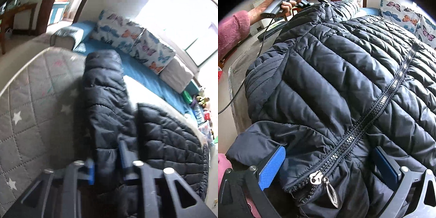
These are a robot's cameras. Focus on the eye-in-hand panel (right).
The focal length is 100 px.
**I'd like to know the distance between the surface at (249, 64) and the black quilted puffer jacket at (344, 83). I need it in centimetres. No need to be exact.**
around 39 cm

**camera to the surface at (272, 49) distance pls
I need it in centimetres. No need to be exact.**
around 17 cm

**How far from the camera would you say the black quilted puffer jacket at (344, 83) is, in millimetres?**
around 133 mm

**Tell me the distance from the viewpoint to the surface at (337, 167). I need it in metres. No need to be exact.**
around 0.10 m

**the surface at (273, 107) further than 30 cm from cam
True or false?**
false

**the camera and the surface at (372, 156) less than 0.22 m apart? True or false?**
true

